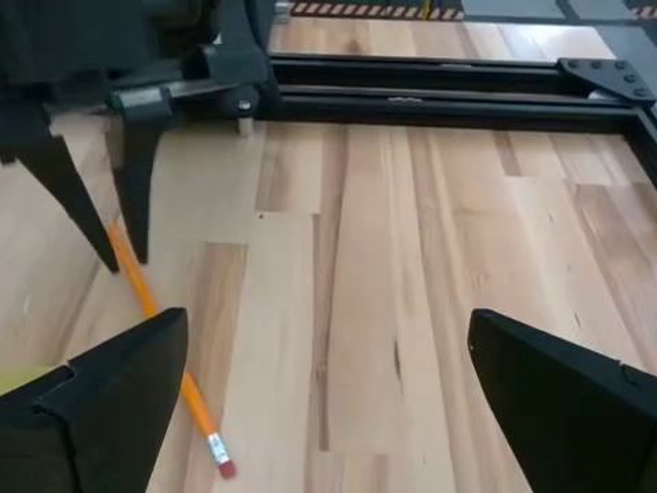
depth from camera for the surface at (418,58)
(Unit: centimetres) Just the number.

42.1

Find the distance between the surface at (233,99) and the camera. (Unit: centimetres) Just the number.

34.2

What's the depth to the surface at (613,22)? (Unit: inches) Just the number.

94.9

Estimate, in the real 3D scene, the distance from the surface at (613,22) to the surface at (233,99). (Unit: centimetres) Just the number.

277.0

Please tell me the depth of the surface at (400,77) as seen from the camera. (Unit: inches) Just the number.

16.2

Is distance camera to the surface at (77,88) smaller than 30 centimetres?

yes

